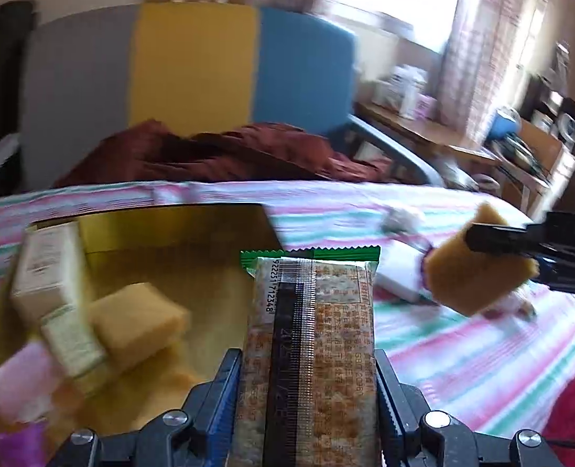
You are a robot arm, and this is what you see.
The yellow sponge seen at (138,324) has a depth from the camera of 22 centimeters.
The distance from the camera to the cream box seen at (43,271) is 22 centimeters.
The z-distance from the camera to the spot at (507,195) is 182 centimeters.
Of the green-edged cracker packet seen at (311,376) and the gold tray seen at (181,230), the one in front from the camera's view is the green-edged cracker packet.
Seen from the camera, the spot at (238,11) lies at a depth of 83 centimeters.
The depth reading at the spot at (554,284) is 19 centimeters.
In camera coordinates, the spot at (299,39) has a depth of 93 centimeters.
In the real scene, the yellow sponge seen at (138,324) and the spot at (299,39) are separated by 102 centimeters, point to point.
